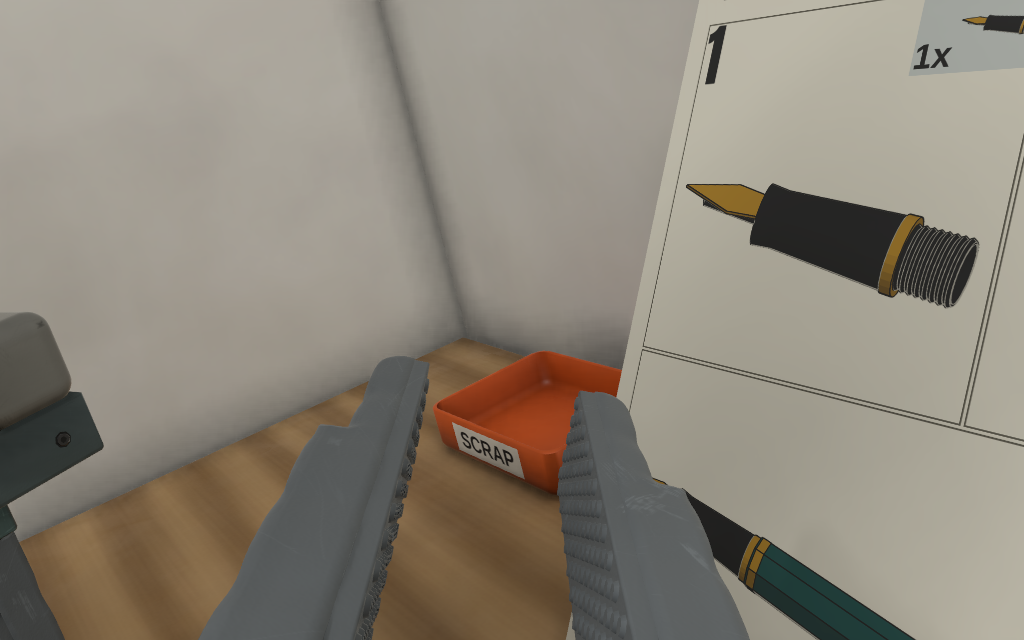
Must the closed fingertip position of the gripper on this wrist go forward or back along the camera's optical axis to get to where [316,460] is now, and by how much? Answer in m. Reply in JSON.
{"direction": "back", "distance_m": 0.063}

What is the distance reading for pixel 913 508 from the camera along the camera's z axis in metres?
0.27

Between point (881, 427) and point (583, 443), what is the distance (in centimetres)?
14.3

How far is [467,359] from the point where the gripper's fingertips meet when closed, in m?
0.55

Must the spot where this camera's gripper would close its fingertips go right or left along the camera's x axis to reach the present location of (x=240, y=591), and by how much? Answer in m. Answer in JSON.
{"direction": "left", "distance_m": 0.028}

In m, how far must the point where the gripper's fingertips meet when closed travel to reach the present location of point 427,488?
0.37

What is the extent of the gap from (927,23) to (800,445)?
0.461 feet

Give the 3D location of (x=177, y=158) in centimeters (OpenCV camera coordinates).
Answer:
(-24.3, -11.7, 67.0)

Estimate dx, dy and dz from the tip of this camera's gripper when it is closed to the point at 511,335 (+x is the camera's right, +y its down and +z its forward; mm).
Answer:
(3, -11, 563)

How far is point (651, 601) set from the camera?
12.2 centimetres

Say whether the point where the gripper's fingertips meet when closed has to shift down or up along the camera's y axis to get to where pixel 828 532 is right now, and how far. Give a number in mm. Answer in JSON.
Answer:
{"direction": "down", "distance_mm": 44}

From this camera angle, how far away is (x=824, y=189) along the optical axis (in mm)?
313

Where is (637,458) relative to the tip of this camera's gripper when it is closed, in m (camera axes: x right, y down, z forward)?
(0.027, 0.002, -0.036)

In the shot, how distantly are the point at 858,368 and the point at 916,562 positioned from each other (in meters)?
0.06

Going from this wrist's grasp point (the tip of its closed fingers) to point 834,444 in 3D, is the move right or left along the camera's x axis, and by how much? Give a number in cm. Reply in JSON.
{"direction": "right", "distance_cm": 10.7}

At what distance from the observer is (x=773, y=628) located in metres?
0.30

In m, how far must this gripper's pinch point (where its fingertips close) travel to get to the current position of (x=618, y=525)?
0.07

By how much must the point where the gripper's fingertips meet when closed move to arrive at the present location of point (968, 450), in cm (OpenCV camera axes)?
(13.3, 1.3, 5.5)

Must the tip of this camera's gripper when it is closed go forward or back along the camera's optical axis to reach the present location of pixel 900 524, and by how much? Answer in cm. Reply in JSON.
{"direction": "forward", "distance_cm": 6.8}

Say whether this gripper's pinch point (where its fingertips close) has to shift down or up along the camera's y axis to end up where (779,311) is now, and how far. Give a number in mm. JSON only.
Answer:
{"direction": "up", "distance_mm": 26}
